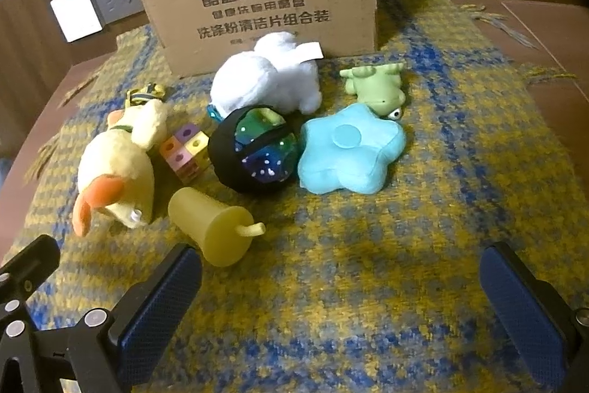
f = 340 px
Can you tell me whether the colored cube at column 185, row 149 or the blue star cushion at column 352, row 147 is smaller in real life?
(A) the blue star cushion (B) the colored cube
B
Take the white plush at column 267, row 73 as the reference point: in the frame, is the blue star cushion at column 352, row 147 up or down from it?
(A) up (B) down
B
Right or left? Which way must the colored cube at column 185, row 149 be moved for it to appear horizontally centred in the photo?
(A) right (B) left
A
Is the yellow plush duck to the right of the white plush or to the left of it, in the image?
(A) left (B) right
A
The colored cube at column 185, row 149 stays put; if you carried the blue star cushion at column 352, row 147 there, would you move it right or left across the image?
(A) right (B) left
B
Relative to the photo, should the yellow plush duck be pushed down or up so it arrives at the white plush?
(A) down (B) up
B
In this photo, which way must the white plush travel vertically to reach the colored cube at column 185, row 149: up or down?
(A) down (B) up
A
